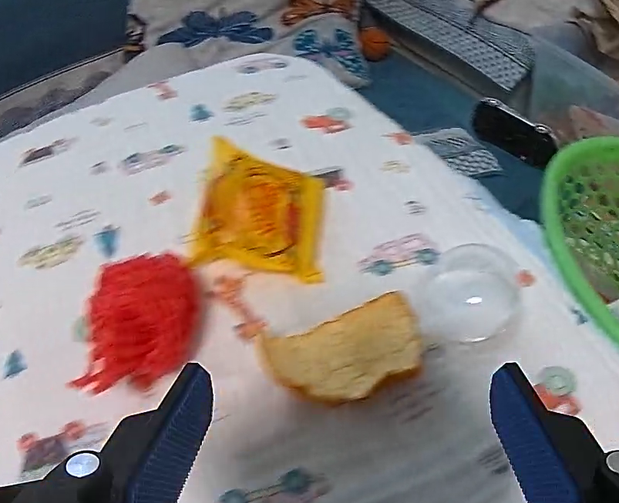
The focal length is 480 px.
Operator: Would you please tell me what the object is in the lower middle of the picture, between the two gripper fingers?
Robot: It looks like a piece of bread with a brown crust.
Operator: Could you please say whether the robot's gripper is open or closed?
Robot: The gripper is open, with its two fingers apart.
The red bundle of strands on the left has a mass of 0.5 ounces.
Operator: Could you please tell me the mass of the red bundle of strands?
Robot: The red bundle of strands has a mass of 0.5 ounces.
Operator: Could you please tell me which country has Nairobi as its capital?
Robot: Kenya
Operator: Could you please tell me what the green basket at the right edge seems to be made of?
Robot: Plastic
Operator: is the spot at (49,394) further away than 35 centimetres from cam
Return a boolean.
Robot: False
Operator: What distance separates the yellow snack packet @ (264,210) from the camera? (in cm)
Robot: 28.5 centimetres
